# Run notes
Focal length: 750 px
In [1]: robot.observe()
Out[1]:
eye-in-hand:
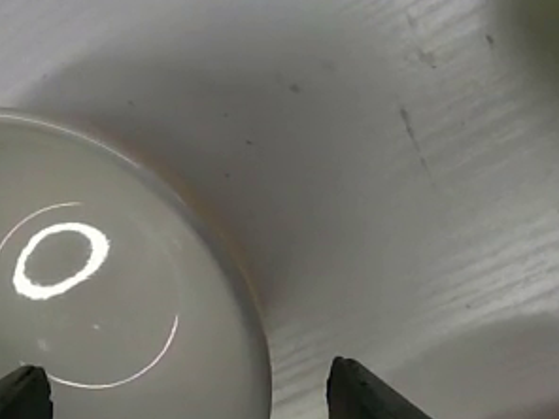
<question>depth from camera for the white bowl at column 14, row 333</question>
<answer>7.8 in or so.</answer>
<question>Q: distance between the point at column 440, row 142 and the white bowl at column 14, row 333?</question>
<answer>4.9 in</answer>
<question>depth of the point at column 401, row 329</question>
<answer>8.1 in from the camera.</answer>
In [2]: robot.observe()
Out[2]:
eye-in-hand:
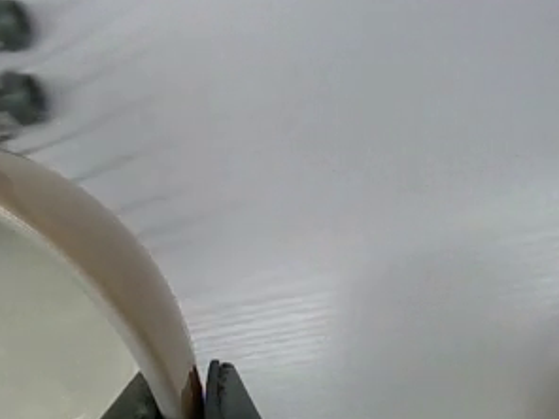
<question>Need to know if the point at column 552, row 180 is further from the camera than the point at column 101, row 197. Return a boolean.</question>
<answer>False</answer>
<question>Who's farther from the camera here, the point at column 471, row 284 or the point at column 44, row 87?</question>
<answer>The point at column 44, row 87.</answer>
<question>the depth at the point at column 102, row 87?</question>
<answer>I'd estimate 17.8 in.</answer>
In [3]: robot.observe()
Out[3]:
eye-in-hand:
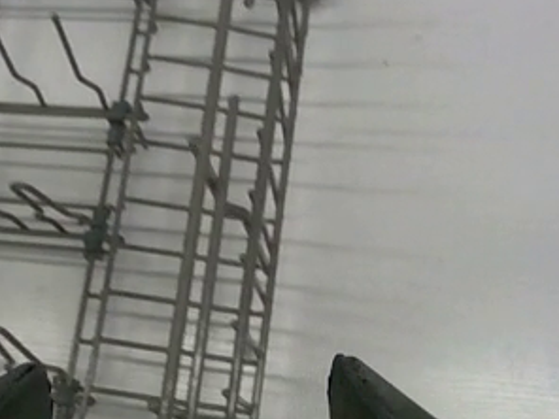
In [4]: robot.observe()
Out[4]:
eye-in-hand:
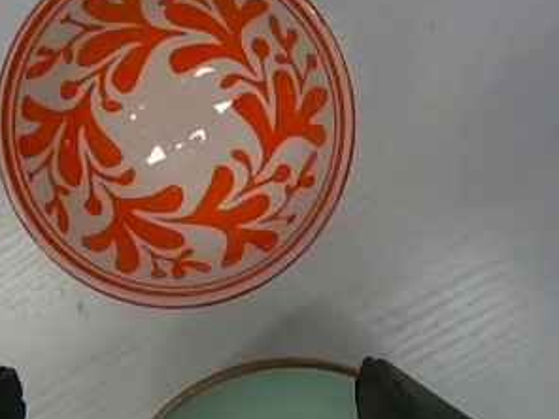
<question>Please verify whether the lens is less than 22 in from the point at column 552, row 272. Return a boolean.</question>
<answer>True</answer>
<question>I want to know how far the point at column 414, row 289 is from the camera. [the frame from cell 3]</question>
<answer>About 18.5 in from the camera.</answer>
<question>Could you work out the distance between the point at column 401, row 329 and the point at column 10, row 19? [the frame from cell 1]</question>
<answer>I get 5.2 in.</answer>
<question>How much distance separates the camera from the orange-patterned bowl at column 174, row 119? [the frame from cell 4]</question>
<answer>It's roughly 11.0 in from the lens.</answer>
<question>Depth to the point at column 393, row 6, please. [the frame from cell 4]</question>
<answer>It's about 11.5 in away.</answer>
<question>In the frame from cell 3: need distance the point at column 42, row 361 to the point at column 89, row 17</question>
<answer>Close to 9.6 in.</answer>
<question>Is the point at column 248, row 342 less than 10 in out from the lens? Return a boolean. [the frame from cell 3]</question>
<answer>False</answer>
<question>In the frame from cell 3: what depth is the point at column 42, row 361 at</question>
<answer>That's 18.3 in.</answer>
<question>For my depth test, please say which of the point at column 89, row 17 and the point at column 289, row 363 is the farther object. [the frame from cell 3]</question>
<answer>The point at column 89, row 17, I'd say.</answer>
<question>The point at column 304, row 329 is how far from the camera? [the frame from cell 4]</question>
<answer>The point at column 304, row 329 sits about 11.6 in away.</answer>
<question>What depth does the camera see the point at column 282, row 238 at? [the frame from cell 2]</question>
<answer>I'd say 16.1 in.</answer>
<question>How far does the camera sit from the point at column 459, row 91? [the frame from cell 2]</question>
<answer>The camera is 15.3 in from the point at column 459, row 91.</answer>
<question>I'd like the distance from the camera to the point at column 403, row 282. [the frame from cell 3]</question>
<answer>Roughly 18.6 in from the viewpoint.</answer>
